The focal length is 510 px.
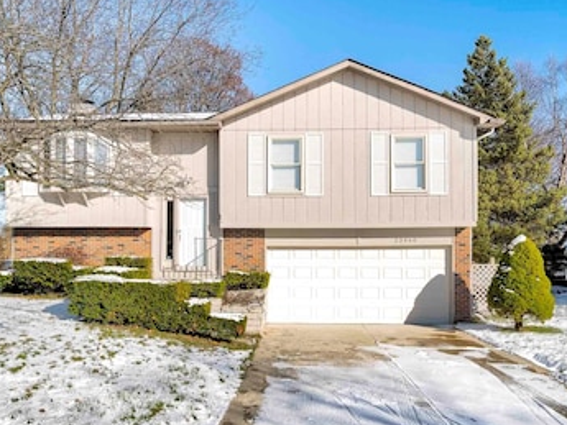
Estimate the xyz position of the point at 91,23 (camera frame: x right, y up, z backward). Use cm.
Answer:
(-374, 363, -1010)

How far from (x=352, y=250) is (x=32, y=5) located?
26.4 feet

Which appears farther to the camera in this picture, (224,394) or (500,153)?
(500,153)

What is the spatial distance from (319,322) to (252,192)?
3444mm

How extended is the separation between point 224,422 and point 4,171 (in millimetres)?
5628

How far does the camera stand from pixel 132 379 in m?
5.68

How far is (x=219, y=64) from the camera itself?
23.4 meters

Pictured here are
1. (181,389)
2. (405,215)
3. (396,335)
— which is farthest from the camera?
(405,215)

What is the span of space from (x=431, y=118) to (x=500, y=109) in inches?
435

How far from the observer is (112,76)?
10.6 meters

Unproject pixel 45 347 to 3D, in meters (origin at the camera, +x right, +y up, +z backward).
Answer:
(-3.35, -1.90, -6.88)

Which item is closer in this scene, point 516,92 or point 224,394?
point 224,394

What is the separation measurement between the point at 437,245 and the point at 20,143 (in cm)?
905

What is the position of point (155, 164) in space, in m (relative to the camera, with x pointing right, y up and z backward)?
(-2.23, 0.80, -8.82)

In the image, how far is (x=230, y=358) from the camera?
23.8 ft

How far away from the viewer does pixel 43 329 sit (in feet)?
26.4

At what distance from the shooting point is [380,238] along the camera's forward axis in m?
12.1

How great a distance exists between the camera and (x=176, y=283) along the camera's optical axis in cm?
884

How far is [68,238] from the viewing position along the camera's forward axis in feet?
43.3

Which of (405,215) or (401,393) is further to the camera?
(405,215)

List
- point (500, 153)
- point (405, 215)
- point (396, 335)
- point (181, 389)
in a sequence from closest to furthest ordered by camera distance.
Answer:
point (181, 389)
point (396, 335)
point (405, 215)
point (500, 153)

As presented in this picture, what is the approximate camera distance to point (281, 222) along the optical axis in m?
11.8

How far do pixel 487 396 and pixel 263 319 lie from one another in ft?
17.6
